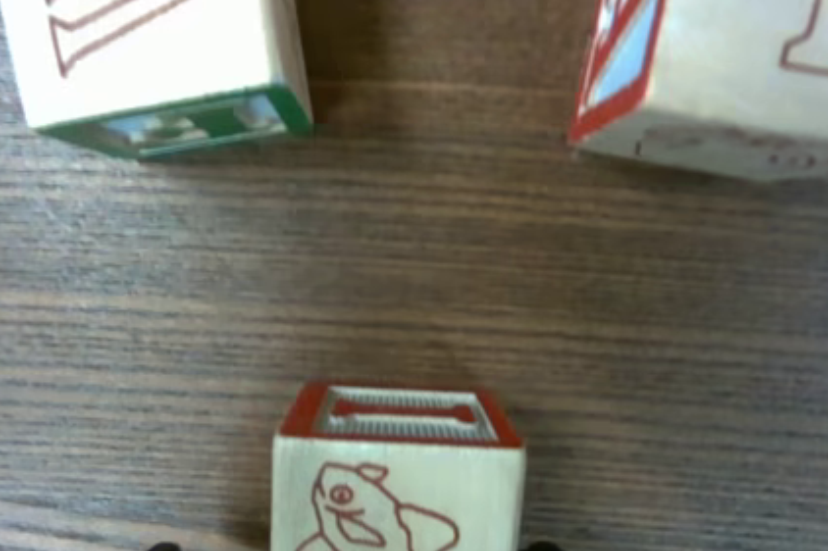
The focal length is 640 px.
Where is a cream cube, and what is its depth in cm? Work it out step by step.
Pixel: (395, 457)
Edge pixels: (273, 525), (516, 538)
Apparent size = √((516 - 273)² + (538 - 525)²) = 243 px
True size ≈ 3.0 cm
Depth = focal length × true size / apparent size = 640 × 3.0 / 243 = 7.9 cm
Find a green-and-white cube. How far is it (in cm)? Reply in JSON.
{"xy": [155, 75], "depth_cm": 6.7}
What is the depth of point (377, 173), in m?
0.10
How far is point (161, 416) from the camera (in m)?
0.11
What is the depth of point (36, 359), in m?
0.11
